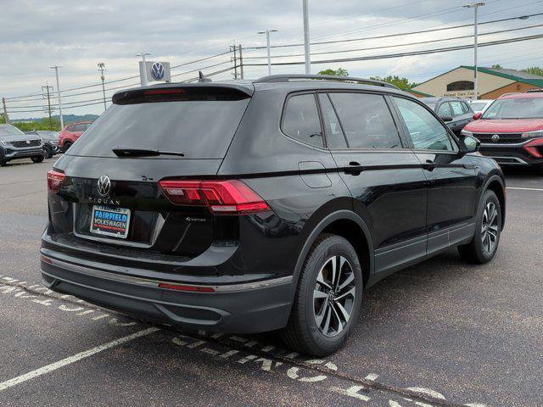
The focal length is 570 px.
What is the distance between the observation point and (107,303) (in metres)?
3.31

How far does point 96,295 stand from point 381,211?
197 centimetres

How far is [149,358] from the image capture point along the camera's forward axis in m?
3.61

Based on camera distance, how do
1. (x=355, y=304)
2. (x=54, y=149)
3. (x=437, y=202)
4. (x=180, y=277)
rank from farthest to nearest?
(x=54, y=149) > (x=437, y=202) > (x=355, y=304) > (x=180, y=277)

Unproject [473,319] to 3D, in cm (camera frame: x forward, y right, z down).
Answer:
(415, 148, 85)

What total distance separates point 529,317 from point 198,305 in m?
2.58

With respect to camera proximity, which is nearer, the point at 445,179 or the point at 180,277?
the point at 180,277

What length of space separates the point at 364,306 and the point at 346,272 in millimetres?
863

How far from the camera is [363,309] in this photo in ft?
14.5

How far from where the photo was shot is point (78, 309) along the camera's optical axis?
453 centimetres

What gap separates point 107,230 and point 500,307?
299 cm

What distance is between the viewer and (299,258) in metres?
3.25

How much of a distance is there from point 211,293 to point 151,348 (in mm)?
1048

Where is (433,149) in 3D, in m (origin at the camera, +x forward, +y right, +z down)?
(4.83, 1.38, -0.46)

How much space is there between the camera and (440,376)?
3.27 metres

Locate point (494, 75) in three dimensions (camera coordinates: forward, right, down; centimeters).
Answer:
(6303, 2472, -1417)

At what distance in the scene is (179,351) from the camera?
3701mm

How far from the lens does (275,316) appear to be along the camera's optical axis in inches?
124

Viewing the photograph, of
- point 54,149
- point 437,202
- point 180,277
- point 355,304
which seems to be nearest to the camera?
point 180,277

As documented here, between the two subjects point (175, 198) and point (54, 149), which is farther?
point (54, 149)

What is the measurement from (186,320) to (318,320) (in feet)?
2.90

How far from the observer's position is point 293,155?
11.0 feet

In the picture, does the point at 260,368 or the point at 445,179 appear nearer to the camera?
the point at 260,368
